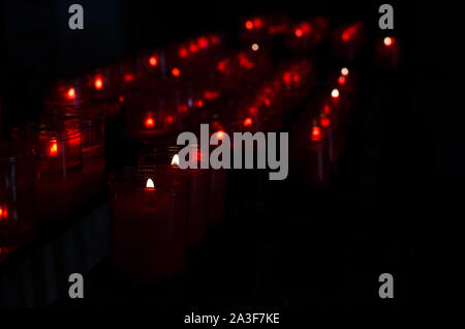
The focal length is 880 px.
Prompt: Can u tell how long the red candle located at (148,223) is
A: 45 centimeters
B: 21 centimeters
C: 10 centimeters
D: 96 centimeters
Response: C

Prompt: Tell me how wide the red candle located at (148,223) is.
A: 20 centimeters
B: 6 centimeters
C: 11 centimeters
Response: B

